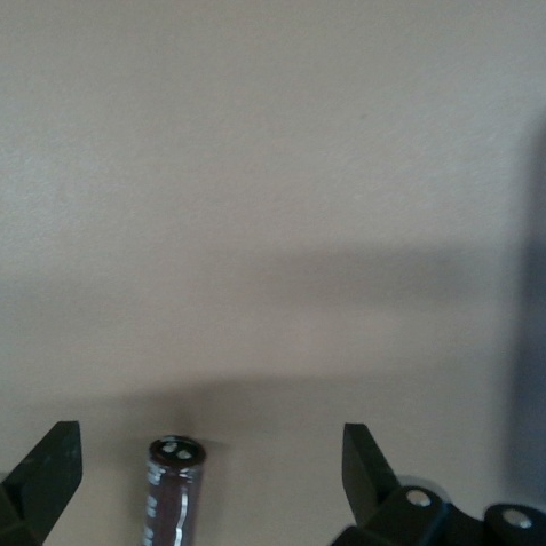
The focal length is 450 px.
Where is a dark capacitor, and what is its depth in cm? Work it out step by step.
Pixel: (174, 493)
Opposite edges: (148, 491), (199, 495)
Apparent size = √((199 - 148)² + (495 - 491)²) = 51 px
Physical size ≈ 2.5 cm
Depth = focal length · physical size / apparent size = 450 · 2.5 / 51 = 22.1 cm
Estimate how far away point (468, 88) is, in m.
0.219
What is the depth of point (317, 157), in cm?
22.1
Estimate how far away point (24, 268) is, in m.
0.224
